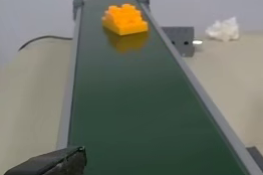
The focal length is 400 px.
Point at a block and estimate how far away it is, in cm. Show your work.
Position in the image: (125, 17)
Opposite edges: (102, 23), (143, 17)
Apparent size = √((143 - 102)² + (23 - 17)²) = 41 px
True size ≈ 5.0 cm
Distance from the camera = focal length · true size / apparent size = 400 · 5.0 / 41 = 48.8 cm
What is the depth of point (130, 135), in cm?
21.8
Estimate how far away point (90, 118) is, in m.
0.24
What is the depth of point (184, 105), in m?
0.25
